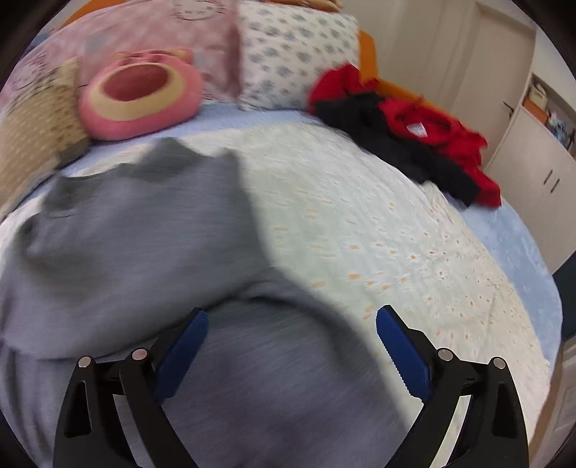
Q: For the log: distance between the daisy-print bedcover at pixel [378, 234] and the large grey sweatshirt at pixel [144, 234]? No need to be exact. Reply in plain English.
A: About 9 inches apart.
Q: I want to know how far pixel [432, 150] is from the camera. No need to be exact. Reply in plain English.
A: 14 inches, roughly.
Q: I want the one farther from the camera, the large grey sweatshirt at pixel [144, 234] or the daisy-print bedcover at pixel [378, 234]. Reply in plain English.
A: The daisy-print bedcover is further away.
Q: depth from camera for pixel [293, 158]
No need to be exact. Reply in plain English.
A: Pixel [293, 158] sits about 13 inches away.
